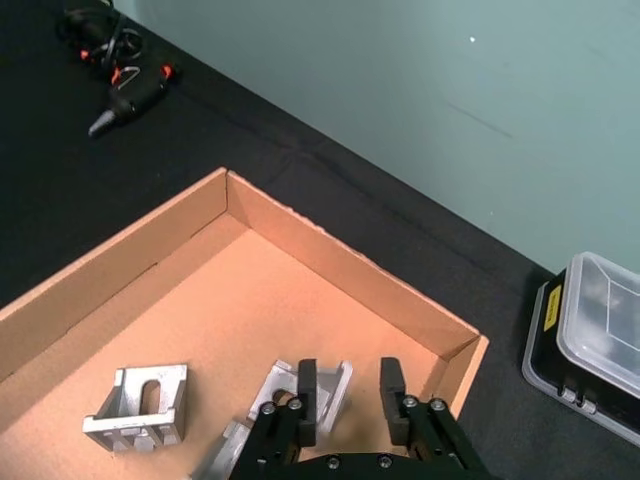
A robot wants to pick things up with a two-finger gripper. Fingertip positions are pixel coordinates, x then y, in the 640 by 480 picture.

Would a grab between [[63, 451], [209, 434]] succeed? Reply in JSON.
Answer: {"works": true}

